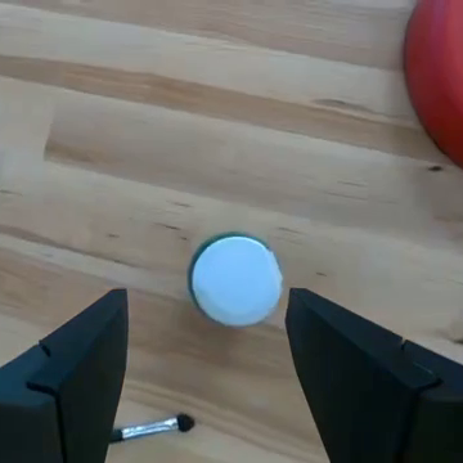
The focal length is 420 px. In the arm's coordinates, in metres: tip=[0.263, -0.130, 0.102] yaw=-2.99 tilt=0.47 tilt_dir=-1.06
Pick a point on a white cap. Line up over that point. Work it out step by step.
White cap: pixel (236, 277)
Spot straight below the gripper: (219, 297)
Error right in the picture ≈ 0.005 m
Error up in the picture ≈ 0.006 m
Picture right, in the arm's axes = (cos(yaw), sin(yaw)) = (cos(-2.99), sin(-2.99)) = (-0.989, -0.151)
Picture up, in the arm's axes = (-sin(yaw), cos(yaw)) = (0.151, -0.989)
Move = error right × picture right + error up × picture up = 0.005 × (-0.989, -0.151) + 0.006 × (0.151, -0.989) = (-0.004, -0.007) m
Target = tip + move = (0.263, -0.130) + (-0.004, -0.007) = (0.259, -0.137) m
Length of the move = √((-0.004)² + (-0.007)²) = 0.008 m
Lined up already (within 0.02 m)? 0.008 < 0.02, so yes
